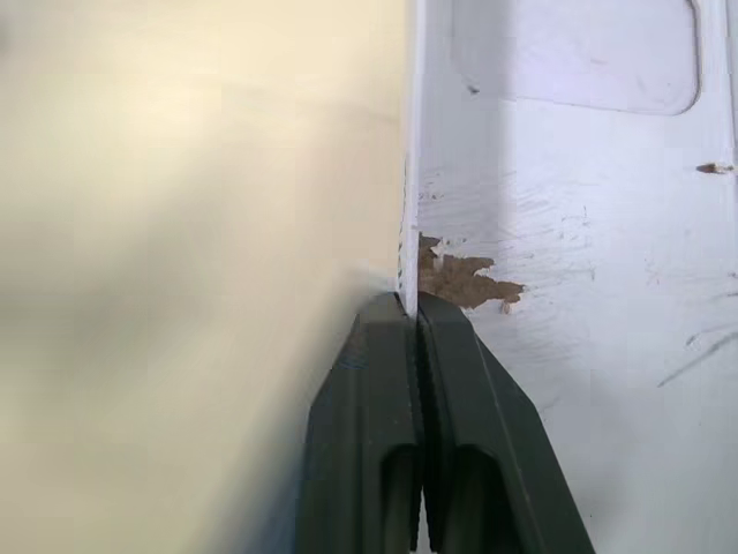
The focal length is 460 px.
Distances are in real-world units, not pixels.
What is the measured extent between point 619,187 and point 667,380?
0.169 feet

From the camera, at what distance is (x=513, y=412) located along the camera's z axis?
0.212ft

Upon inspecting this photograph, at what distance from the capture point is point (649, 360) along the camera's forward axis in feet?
0.37

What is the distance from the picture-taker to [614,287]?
0.12 m

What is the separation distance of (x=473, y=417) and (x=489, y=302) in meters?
0.05

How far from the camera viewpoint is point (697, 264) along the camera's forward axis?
11.9 cm

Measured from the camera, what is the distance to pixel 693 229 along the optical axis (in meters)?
0.12

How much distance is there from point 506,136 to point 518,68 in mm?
21

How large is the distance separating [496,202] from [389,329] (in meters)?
0.06

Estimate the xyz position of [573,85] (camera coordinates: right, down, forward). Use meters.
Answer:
(0.058, -0.053, 0.124)

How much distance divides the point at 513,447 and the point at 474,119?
0.293 ft

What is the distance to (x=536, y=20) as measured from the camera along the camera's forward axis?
12.7 centimetres

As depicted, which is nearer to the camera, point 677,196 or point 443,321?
point 443,321

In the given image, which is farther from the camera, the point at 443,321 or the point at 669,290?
the point at 669,290

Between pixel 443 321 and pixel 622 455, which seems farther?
pixel 622 455

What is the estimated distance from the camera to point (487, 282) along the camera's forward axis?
11.2cm

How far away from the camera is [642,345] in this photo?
113 millimetres

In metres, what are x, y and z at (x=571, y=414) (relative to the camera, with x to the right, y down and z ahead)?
(0.050, 0.033, 0.108)

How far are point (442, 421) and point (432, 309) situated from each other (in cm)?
2.4

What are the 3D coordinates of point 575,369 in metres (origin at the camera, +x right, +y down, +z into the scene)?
(0.052, 0.023, 0.110)

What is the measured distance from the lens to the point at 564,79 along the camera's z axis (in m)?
0.12
